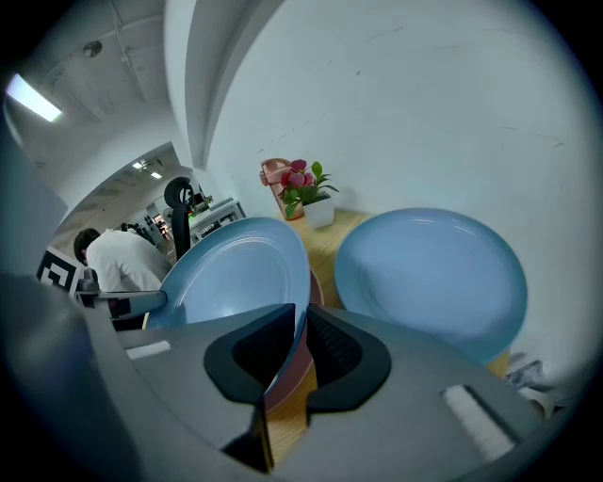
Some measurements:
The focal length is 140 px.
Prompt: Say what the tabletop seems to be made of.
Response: It seems to be made of wood, or something with a wood-like finish.

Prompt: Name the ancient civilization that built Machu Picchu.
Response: The Inca

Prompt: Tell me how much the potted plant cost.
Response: The photo can't show what the potted plant cost.

Prompt: From this vantage point, how far off is the large plate @ <235, 273>? Answer in a sentence.
Response: The camera is 174 mm from the large plate @ <235, 273>.

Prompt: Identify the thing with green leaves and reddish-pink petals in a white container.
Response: It is a small potted flowering plant, possibly artificial.

Prompt: Quick one: depth of point <358, 286>? Tell me briefly.
Response: 153 mm from the camera.

